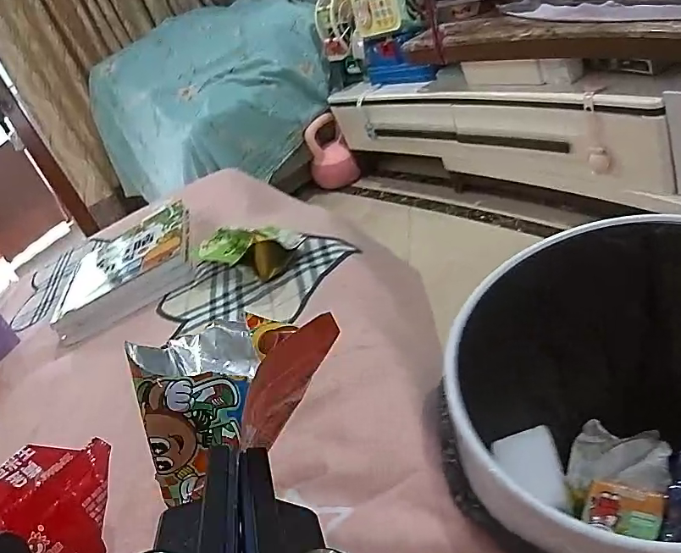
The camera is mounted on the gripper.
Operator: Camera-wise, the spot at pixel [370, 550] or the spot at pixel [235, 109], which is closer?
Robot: spot at pixel [370, 550]
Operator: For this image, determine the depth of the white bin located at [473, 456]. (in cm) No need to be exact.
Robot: 17
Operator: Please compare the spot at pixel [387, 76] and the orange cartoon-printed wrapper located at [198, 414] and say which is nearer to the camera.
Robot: orange cartoon-printed wrapper located at [198, 414]
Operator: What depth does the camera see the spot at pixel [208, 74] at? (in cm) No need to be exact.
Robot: 173
